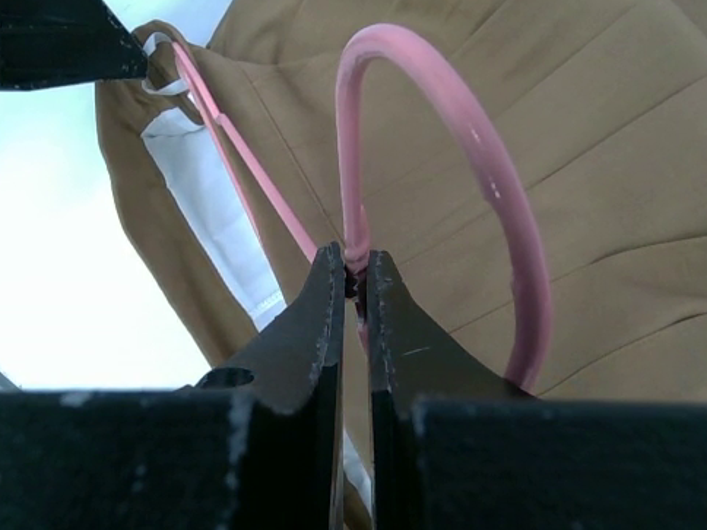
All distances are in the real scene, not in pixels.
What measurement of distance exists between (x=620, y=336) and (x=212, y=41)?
29.6cm

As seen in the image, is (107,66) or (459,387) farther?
(107,66)

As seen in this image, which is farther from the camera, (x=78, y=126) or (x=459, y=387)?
(x=78, y=126)

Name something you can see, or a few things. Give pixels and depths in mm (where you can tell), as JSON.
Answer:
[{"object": "hanger hook", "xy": [469, 140]}, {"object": "skirt", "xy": [586, 81], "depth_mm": 310}]

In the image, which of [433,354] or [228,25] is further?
[228,25]

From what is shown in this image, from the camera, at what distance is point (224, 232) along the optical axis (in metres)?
0.334

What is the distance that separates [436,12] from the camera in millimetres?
328

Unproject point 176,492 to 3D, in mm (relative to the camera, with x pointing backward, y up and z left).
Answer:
(-35, -14, 11)

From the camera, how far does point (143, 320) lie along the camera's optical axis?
336 mm

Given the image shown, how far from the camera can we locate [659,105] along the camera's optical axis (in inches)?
11.85

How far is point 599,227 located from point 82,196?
0.318 metres

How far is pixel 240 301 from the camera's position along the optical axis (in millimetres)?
324

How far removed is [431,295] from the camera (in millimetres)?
307

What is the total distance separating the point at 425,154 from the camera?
1.061ft

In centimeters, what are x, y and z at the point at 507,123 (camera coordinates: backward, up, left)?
(-32.3, 8.1, -8.8)

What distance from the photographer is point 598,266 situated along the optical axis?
11.83 inches

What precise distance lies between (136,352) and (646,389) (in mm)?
273
